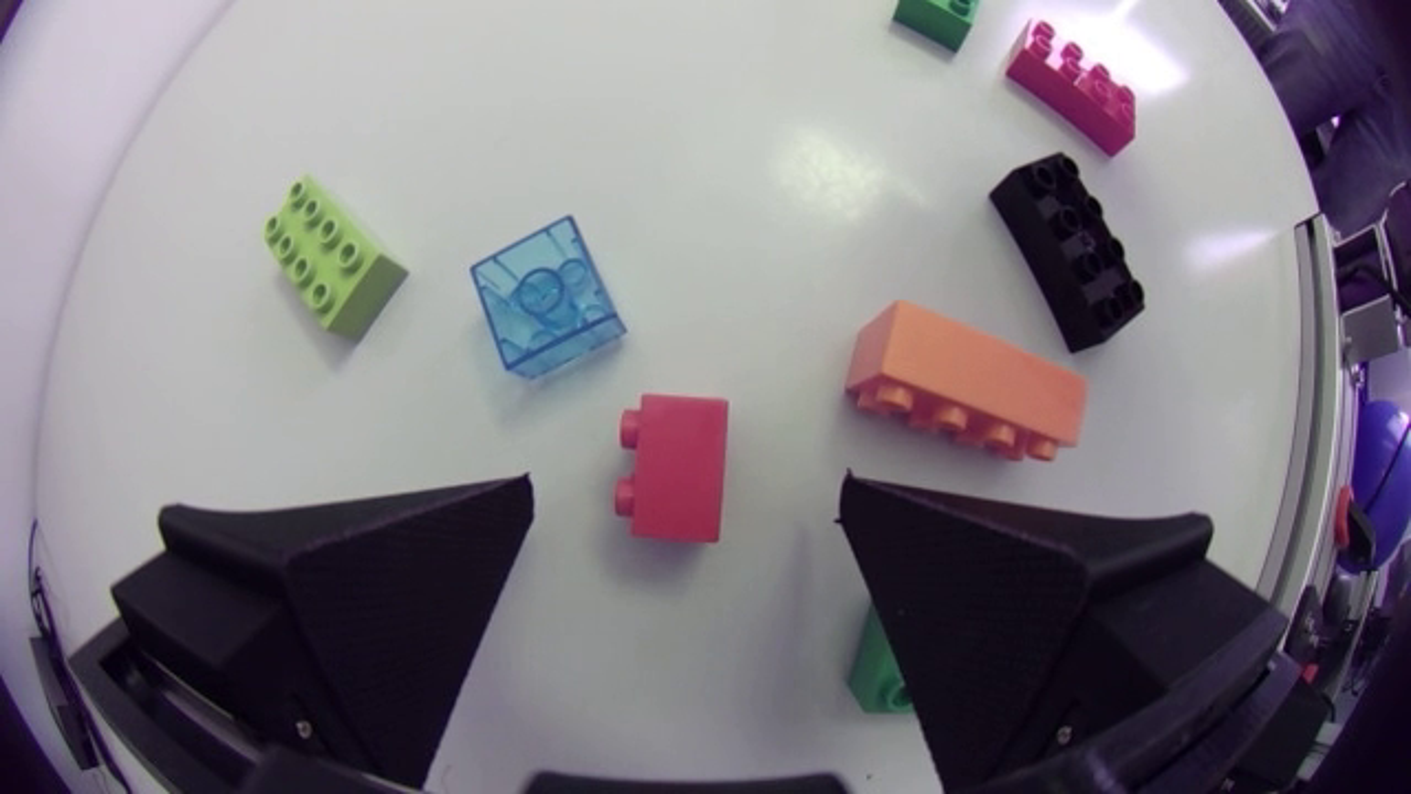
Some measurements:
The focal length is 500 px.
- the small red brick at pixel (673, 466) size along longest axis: 3.1 cm
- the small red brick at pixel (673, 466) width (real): 1.9 cm
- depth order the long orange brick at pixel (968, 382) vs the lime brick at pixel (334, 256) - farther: the lime brick
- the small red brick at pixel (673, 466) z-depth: 10.5 cm
